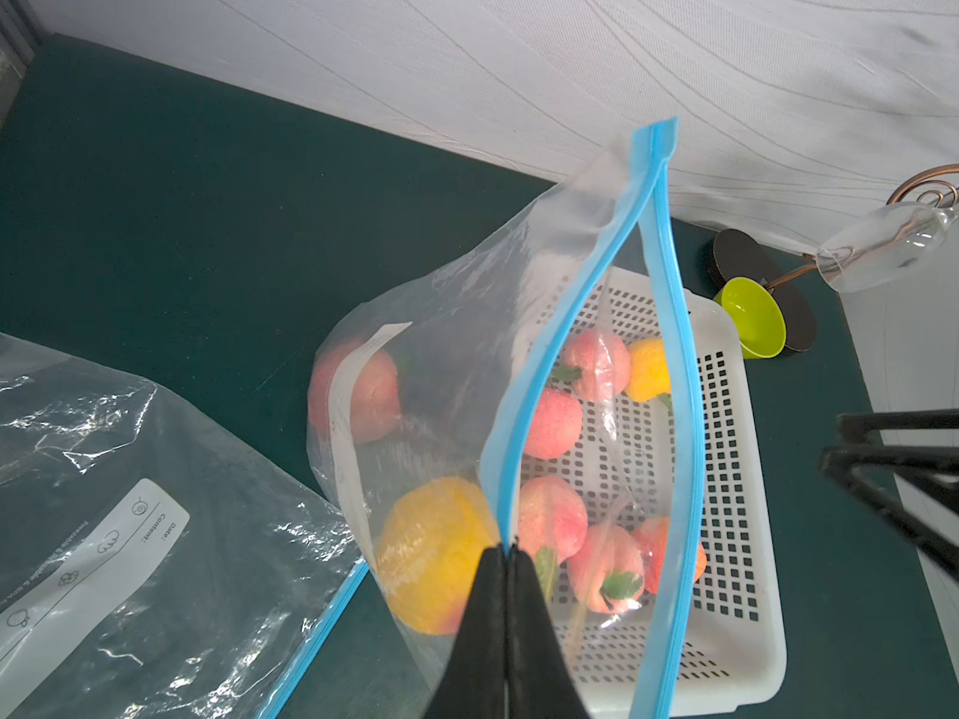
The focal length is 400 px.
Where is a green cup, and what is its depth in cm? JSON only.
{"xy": [751, 324], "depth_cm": 59.4}
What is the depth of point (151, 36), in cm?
41.7
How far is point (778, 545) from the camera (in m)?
0.51
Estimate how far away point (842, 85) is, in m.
0.47
